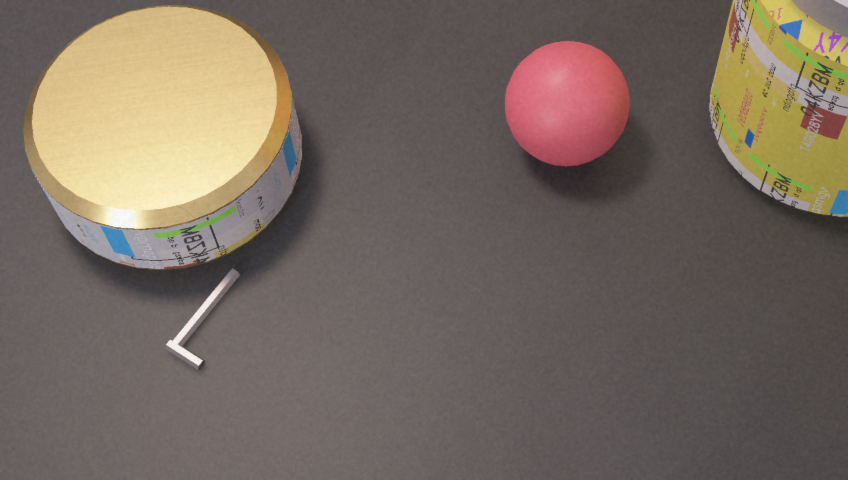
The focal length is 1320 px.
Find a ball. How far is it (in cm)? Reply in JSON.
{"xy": [567, 103], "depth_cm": 40.3}
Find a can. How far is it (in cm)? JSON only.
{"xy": [165, 136], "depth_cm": 40.6}
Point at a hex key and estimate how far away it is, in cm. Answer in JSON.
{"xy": [196, 321], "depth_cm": 41.0}
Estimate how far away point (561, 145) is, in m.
0.41
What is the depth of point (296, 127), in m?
0.42
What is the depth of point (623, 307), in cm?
40.9
